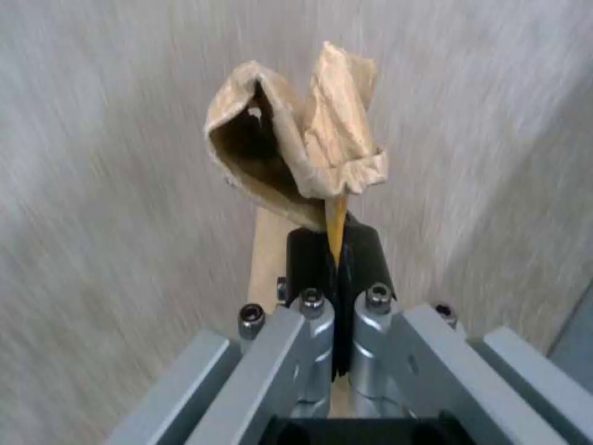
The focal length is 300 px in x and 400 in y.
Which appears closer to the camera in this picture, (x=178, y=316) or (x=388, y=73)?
(x=178, y=316)

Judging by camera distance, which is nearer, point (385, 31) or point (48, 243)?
point (48, 243)

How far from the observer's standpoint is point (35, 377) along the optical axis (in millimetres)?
191

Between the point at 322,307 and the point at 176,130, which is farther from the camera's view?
the point at 176,130

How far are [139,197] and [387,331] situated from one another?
18.6 cm

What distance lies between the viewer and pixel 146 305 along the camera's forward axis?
20.8cm

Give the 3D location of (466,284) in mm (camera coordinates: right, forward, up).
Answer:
(151, 269, -40)

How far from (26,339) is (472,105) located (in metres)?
0.38

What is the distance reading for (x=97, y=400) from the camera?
0.20 m

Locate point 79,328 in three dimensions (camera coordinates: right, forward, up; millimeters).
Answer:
(-144, 198, -51)

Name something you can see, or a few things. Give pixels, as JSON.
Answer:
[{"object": "crumpled paper", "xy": [297, 154]}]

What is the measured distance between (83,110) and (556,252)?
420 millimetres

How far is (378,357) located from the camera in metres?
0.10

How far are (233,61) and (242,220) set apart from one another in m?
0.09

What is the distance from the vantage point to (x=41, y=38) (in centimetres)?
20.1

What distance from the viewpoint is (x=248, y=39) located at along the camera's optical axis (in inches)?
9.18

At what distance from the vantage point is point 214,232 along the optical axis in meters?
0.22

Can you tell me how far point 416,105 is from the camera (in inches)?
10.46
